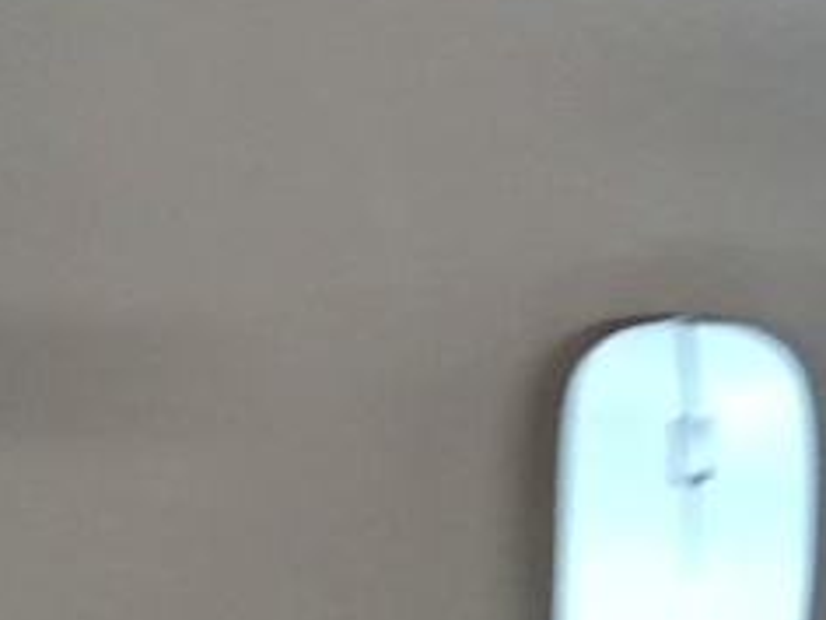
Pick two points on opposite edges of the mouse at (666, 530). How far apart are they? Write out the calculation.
Physical span ~ 5.7 cm
Edge pixels: (558, 528), (814, 535)
Span in pixels = sqrt((814 - 558)**2 + (535 - 528)**2) = 256 px
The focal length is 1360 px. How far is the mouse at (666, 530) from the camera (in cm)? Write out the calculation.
Depth = focal length * physical span / span in pixels = 1360 * 5.7 / 256 = 30.3 cm
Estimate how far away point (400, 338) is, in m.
0.327
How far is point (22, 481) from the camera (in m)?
0.340
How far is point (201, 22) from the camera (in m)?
0.311
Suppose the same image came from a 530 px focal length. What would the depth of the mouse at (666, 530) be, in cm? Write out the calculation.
Depth = focal length * physical span / span in pixels = 530 * 5.7 / 256 = 11.8 cm
